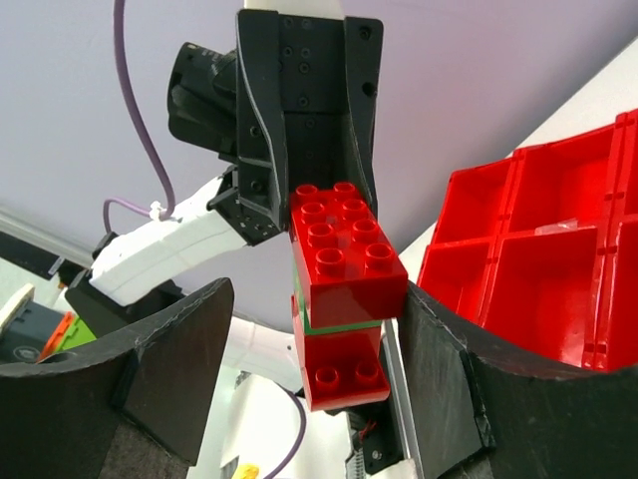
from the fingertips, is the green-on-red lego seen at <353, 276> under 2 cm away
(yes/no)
No.
